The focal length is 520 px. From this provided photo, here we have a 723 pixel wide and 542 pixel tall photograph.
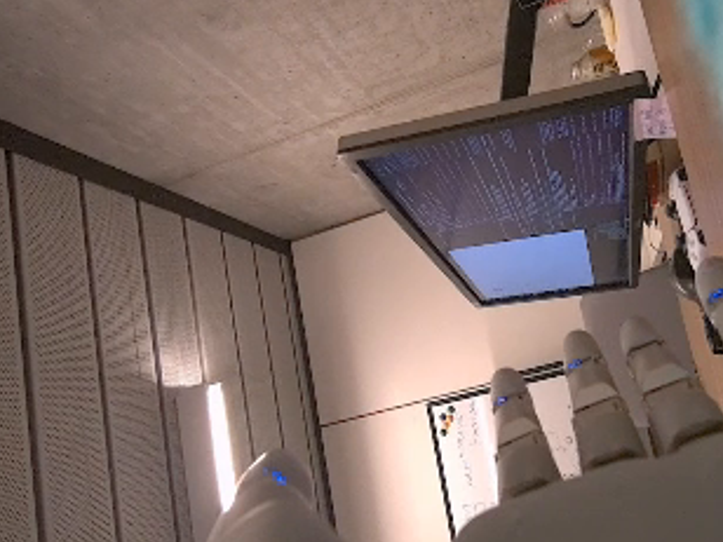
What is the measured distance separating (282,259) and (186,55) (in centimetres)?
125.4

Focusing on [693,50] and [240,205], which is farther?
[240,205]

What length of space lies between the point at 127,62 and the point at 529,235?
1.18 metres

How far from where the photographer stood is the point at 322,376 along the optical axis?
2.59m

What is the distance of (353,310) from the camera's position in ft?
8.47

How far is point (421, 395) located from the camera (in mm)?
2338

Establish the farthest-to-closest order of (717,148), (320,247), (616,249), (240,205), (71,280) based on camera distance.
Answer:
(320,247) > (240,205) > (71,280) > (616,249) > (717,148)

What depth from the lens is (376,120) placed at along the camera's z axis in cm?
192.0

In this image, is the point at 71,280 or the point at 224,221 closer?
the point at 71,280

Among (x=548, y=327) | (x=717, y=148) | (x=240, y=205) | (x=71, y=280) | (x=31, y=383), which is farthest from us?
(x=240, y=205)

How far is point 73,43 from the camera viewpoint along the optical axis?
149.1cm

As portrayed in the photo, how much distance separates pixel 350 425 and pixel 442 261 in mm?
1648

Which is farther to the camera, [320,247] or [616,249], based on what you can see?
[320,247]

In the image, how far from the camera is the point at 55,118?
1.75 m

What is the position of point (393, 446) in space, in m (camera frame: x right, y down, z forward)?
(0.149, 0.743, 2.359)

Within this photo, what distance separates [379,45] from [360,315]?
4.112 feet

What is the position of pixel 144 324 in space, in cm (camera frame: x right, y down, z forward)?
(-67.8, 17.6, 192.3)

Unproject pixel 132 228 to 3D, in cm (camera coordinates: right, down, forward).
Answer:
(-73.1, -11.5, 201.4)

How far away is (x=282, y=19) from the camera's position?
1469 millimetres

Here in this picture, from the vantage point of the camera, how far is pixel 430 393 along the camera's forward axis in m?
2.32

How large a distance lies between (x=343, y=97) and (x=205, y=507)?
1296 mm

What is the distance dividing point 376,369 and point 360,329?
0.20 meters

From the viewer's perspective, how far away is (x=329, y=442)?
2.51m
